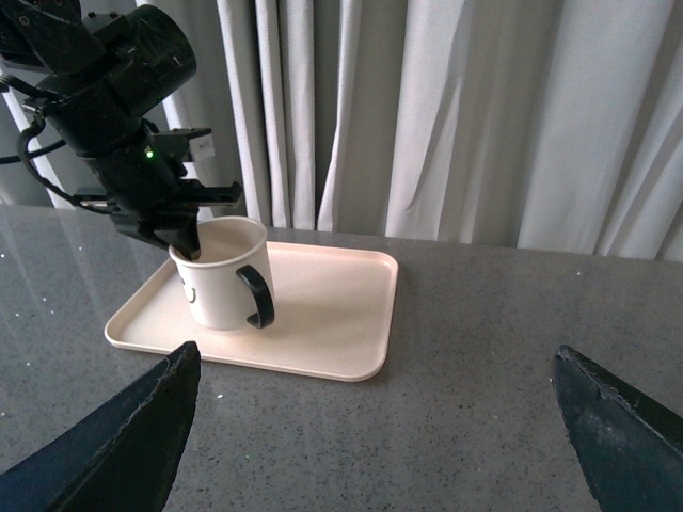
Teleop here, how wide is the mug so I can set the jaws (centimetres)? Format: JSON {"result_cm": 8.3}
